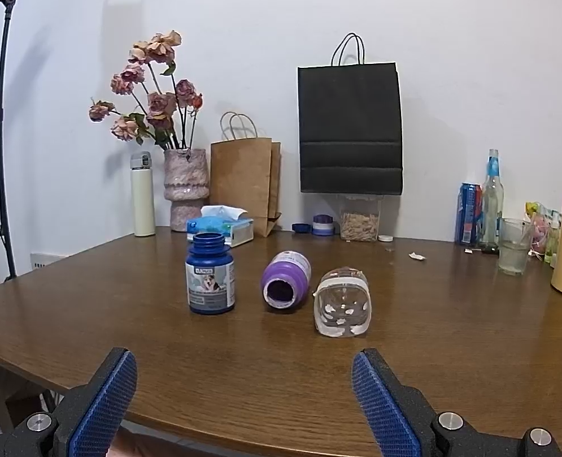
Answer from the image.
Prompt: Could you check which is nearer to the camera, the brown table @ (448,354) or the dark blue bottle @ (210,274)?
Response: brown table

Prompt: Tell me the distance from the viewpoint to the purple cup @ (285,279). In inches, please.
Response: 17.1

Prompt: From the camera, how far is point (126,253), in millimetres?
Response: 738

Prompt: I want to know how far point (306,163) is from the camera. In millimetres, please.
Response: 854

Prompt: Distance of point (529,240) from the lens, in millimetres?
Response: 591

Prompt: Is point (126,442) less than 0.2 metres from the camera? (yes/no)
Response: no

